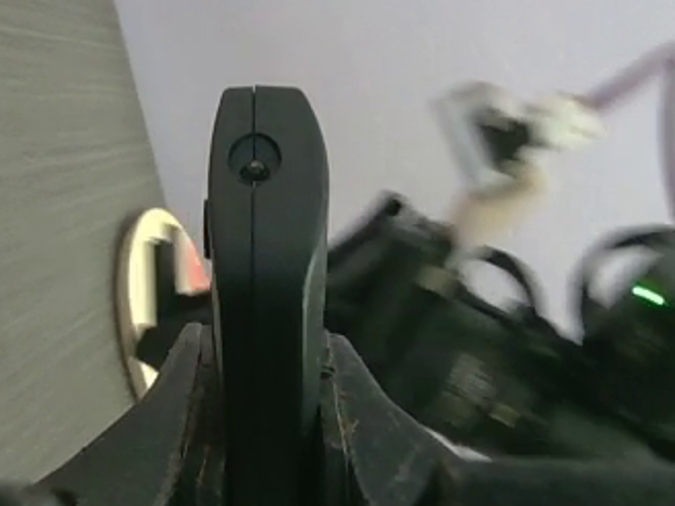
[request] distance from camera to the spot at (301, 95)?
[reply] 3.7 inches.
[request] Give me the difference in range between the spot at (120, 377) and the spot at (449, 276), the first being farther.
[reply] 10.2 inches.
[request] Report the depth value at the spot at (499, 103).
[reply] 11.8 inches.
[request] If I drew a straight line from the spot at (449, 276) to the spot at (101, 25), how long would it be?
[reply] 19.1 inches.
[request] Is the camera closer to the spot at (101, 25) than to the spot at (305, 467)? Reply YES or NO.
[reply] NO.
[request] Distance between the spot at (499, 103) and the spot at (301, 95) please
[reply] 8.6 inches.
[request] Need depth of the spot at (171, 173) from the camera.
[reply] 30.3 inches.
